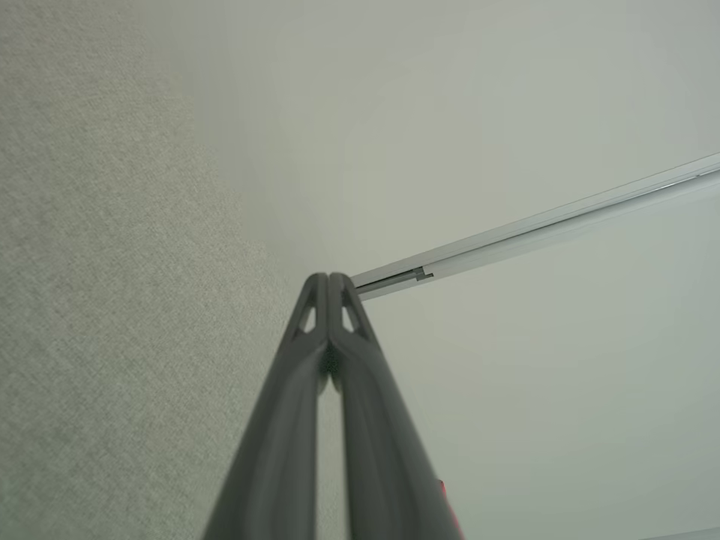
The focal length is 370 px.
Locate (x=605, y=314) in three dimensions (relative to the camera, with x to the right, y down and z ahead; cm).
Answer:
(43.0, 7.8, 66.1)

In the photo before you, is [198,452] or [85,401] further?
[198,452]

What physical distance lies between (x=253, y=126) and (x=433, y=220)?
1.107ft

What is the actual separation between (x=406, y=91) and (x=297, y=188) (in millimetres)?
233

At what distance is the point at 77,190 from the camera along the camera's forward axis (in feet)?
0.611

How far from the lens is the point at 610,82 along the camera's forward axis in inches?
20.52

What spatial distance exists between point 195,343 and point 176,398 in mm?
38

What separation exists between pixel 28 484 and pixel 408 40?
23.30 inches

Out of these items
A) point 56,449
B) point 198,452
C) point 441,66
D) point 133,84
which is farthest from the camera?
point 441,66

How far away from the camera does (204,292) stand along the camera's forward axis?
257mm

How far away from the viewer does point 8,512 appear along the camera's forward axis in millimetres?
121

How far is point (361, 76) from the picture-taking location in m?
0.534

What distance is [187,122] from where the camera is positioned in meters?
0.319

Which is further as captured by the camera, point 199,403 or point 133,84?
point 133,84

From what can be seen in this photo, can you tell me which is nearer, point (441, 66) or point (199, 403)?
point (199, 403)

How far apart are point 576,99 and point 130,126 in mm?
575

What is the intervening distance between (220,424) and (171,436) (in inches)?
1.55

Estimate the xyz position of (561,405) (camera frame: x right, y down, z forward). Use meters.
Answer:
(0.392, 0.265, 0.737)

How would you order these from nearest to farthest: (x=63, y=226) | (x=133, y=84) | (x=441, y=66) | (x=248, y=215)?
(x=63, y=226), (x=133, y=84), (x=248, y=215), (x=441, y=66)

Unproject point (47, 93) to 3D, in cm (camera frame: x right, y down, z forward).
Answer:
(-17.5, -9.9, 18.6)

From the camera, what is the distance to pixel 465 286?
0.680 metres

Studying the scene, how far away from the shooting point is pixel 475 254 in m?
0.661

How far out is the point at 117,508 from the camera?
158 millimetres
